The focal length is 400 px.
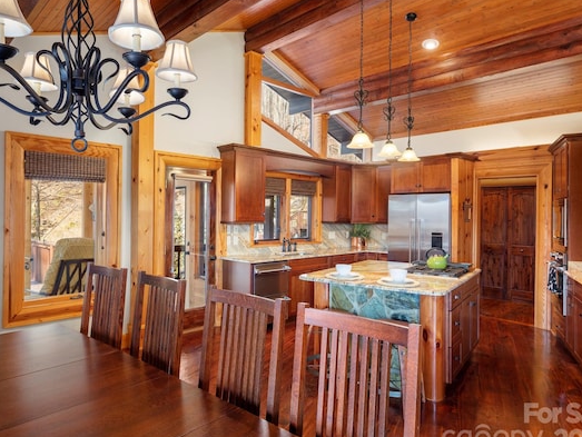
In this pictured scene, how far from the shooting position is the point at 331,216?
625cm

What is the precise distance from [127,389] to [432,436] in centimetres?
199

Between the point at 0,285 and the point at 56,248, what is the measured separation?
52cm

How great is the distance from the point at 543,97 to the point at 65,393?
19.7ft

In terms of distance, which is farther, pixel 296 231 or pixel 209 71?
pixel 296 231

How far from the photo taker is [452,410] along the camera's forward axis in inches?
116

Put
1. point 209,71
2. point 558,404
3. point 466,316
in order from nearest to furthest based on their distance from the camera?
point 558,404 → point 466,316 → point 209,71

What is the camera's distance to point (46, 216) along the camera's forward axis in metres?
3.54

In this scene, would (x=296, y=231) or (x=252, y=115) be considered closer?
(x=252, y=115)

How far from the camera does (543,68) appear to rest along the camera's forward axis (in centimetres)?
485

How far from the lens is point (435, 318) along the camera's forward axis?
3.01 meters

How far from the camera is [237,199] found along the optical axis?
185 inches

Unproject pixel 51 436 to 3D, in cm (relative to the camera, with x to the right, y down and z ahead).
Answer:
(-73, 66, 122)

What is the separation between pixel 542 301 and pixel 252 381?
197 inches

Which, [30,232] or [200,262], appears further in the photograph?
[200,262]

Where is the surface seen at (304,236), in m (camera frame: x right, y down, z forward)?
(0.20, 0.27, 6.18)

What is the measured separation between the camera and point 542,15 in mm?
4034

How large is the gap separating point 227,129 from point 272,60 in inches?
54.3

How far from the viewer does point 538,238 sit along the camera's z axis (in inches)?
207

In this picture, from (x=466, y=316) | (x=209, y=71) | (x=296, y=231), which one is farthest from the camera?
(x=296, y=231)

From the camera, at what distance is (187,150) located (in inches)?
178

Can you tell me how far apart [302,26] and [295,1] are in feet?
1.01

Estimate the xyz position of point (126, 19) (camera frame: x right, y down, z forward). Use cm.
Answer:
(-72, -88, 169)
